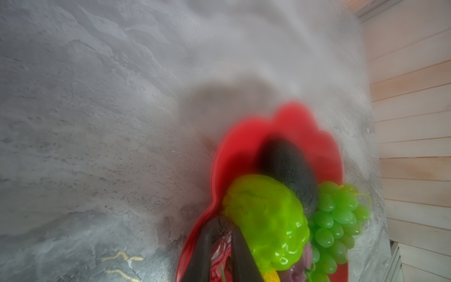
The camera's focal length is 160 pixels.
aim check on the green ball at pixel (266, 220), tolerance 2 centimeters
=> No.
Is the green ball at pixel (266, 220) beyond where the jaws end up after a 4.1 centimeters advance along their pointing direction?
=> No.
